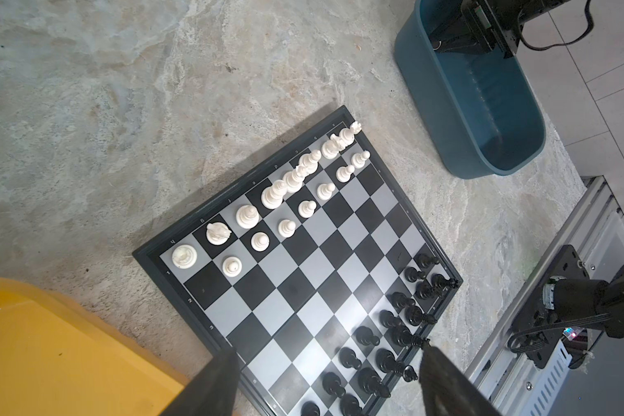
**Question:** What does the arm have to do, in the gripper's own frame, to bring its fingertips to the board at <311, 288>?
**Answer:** Left 0.015 metres; down 0.101 metres; forward 0.142 metres.

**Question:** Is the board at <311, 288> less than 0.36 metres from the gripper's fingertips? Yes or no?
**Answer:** Yes.

